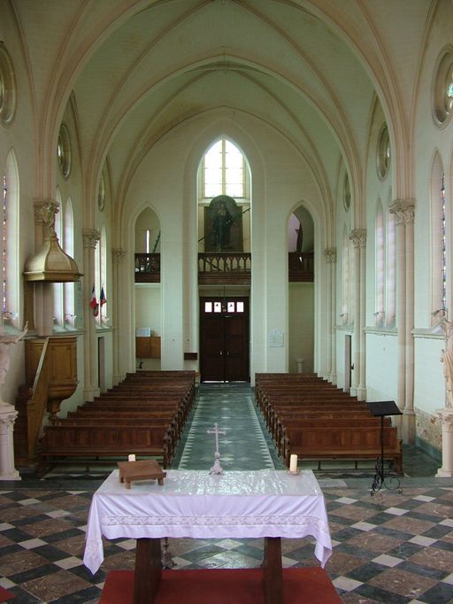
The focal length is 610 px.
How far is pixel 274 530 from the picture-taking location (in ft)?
16.5

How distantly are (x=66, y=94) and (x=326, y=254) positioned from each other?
13494 mm

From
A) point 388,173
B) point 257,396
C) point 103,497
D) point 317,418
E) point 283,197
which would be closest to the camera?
point 103,497

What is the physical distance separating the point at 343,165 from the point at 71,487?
696 inches

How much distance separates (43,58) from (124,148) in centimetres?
1011

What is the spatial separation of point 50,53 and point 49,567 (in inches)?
473

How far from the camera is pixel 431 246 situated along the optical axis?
45.1ft

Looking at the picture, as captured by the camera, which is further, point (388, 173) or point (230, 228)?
point (230, 228)

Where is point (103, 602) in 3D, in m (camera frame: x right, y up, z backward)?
(-1.08, -2.63, -5.31)

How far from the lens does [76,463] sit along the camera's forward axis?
41.5 ft

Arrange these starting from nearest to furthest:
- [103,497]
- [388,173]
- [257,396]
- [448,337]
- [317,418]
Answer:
[103,497] < [448,337] < [317,418] < [388,173] < [257,396]

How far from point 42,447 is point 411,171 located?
10.6m

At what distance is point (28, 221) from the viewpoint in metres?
14.2

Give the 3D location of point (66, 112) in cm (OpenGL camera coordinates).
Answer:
(-478, 565, -1814)

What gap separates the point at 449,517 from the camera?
8133 millimetres

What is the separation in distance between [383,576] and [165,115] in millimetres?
22349

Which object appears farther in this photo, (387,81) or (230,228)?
(230,228)

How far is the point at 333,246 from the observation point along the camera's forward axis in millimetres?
24969

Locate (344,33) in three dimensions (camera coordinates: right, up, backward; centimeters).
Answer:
(291, 661, -1493)

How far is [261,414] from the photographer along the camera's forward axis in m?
19.7

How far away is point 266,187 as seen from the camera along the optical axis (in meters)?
26.6

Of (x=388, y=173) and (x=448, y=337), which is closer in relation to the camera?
(x=448, y=337)

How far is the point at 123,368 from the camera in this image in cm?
2569
